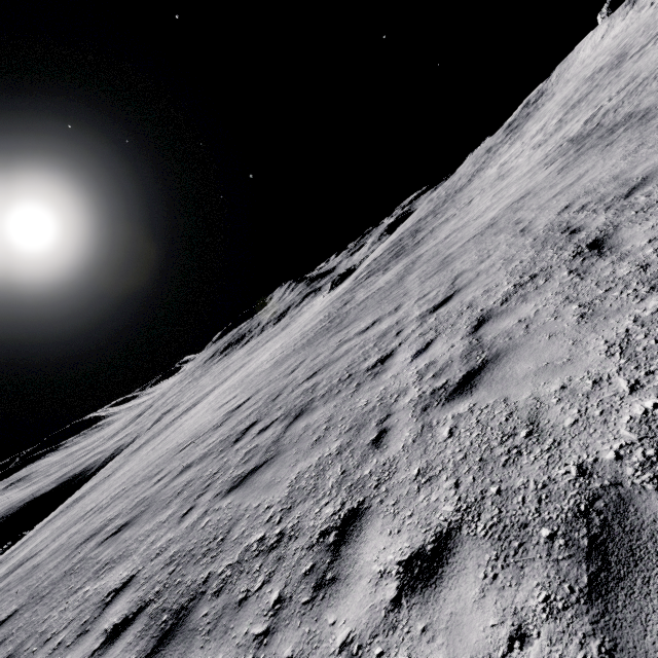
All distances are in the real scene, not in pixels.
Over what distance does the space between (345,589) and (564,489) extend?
1854 millimetres

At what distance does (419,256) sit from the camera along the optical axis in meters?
18.5

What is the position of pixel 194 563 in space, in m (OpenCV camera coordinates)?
(-1.77, 3.11, 4.35)

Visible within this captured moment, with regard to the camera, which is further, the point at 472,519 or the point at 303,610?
the point at 303,610

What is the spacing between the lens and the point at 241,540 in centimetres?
421

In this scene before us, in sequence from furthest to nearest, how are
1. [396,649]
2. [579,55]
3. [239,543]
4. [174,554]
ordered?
[579,55]
[174,554]
[239,543]
[396,649]

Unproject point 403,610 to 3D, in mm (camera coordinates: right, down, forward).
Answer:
(512, 1930, 2258)

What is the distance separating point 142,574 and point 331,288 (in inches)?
2917

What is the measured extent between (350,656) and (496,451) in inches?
74.7

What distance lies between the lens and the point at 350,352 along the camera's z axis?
30.8 ft

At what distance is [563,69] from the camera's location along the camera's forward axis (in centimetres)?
5716

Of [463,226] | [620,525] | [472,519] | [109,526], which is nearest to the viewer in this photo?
[620,525]

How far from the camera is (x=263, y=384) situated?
516 inches

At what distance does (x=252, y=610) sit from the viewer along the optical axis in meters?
3.08

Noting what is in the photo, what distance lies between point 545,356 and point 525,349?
0.37m

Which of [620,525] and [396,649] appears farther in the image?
[396,649]

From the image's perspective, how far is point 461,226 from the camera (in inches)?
728

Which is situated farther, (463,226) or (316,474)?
(463,226)

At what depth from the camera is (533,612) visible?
1814 mm

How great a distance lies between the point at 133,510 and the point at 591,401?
972cm

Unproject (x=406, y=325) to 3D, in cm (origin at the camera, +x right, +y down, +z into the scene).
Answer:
(197, -9, 835)

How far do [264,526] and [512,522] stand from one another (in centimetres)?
303

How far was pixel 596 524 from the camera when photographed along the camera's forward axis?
1.98 meters
